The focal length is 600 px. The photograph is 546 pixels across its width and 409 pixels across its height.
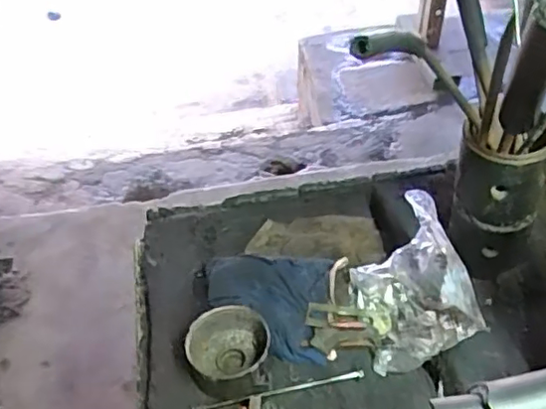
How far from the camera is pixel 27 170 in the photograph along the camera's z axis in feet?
8.19

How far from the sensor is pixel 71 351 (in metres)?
1.59

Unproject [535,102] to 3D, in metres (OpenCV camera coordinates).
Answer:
(0.188, -0.073, 0.438)

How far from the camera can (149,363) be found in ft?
1.99

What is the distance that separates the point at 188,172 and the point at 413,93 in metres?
1.08

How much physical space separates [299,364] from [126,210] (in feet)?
4.62

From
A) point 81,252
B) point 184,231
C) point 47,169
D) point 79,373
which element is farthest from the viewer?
point 47,169

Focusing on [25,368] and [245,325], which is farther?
[25,368]

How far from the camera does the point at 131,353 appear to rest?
1.57m

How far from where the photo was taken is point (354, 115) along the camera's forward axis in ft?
8.69

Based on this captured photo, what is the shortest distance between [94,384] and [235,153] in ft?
4.11

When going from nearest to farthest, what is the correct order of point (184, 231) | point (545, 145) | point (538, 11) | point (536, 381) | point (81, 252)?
1. point (536, 381)
2. point (538, 11)
3. point (545, 145)
4. point (184, 231)
5. point (81, 252)

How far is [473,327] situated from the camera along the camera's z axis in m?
0.55

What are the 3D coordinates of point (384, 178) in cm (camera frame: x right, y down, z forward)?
(13.6, -3.2, 74.5)

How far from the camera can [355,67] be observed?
2.89 m

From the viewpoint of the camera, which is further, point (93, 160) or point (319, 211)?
point (93, 160)

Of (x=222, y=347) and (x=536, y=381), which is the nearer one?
(x=536, y=381)

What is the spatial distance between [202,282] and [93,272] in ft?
3.91

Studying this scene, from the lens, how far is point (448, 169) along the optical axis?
74.4 cm

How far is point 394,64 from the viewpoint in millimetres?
2772

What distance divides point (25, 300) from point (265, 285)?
1.29 m

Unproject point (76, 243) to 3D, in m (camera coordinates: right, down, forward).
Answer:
(-0.619, 0.124, 1.884)

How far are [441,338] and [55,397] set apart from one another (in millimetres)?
1217
